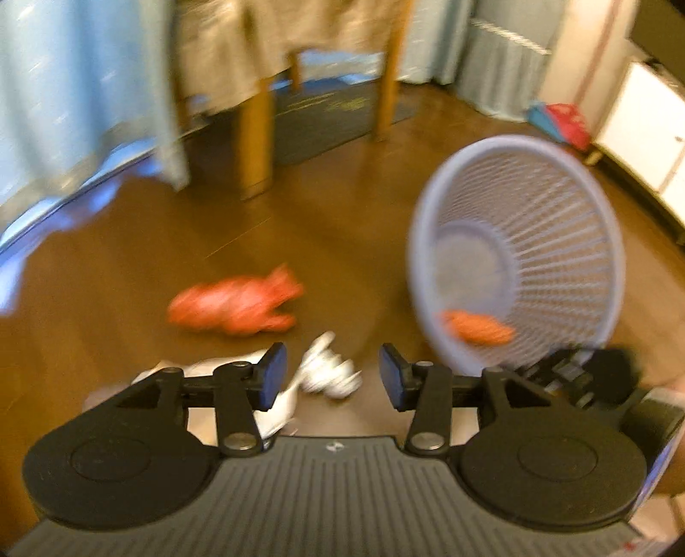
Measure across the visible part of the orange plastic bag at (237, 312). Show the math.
Real size ≈ 7.2 cm
Edge pixels: (229, 277), (243, 335)
Size in pixels = √((243 - 229)² + (335 - 277)²) = 60 px
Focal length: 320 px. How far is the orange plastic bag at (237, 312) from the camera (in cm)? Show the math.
Depth = focal length · real size / size in pixels = 320 · 7.2 / 60 = 38.4 cm
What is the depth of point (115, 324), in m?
0.38
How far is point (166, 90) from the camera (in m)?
0.34
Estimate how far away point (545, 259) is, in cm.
32.9
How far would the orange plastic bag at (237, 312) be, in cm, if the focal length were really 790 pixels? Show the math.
Depth = focal length · real size / size in pixels = 790 · 7.2 / 60 = 94.8 cm
